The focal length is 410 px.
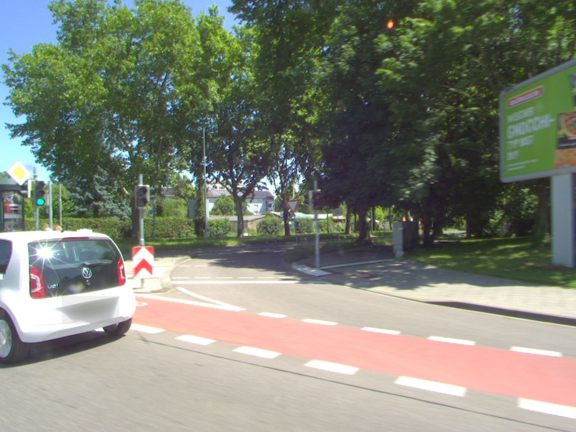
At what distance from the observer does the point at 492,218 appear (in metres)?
32.4

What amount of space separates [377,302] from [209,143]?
29.9 metres

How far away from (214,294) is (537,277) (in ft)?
26.8

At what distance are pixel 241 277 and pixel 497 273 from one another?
7.62 m

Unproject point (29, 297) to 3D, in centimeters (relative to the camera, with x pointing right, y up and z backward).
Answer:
(-281, -85, -436)

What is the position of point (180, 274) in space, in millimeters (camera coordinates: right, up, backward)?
(-3691, -1934, -13873)

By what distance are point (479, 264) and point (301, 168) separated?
4523 cm

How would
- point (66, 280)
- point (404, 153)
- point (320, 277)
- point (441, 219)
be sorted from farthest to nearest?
point (441, 219)
point (404, 153)
point (320, 277)
point (66, 280)

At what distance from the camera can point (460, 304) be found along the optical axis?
829cm

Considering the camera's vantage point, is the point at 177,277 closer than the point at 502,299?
No

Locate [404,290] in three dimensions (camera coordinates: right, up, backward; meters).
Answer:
(2.95, -1.82, -10.31)

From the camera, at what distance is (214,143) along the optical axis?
3606 centimetres

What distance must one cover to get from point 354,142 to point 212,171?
2533cm

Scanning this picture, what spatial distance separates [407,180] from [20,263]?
13388mm

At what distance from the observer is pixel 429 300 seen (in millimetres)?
9111

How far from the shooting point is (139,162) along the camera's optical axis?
104ft

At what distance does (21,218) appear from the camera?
26652 mm

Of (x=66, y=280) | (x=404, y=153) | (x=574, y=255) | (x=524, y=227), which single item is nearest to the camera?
(x=66, y=280)

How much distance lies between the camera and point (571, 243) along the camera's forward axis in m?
11.0

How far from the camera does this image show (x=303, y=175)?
57.7 m

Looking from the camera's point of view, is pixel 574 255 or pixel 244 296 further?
pixel 574 255

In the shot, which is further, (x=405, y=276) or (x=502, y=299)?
(x=405, y=276)

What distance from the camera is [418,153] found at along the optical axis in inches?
609
